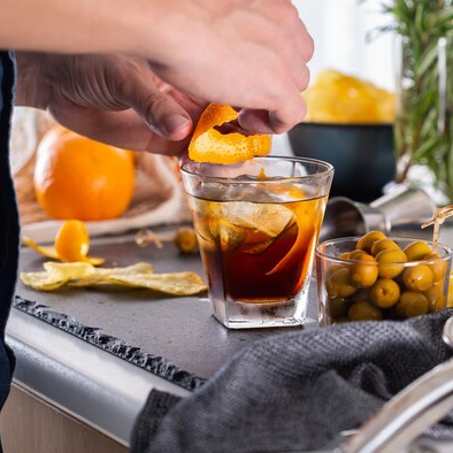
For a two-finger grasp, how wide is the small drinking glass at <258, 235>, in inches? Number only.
3.7
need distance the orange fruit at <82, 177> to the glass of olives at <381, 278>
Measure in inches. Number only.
14.3
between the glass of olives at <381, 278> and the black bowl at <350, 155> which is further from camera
black bowl
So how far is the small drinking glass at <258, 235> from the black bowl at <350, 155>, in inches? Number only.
14.6
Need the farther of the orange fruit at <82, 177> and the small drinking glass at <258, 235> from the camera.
orange fruit
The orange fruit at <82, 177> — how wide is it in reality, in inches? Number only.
2.9
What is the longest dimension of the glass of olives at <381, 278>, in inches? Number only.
2.9
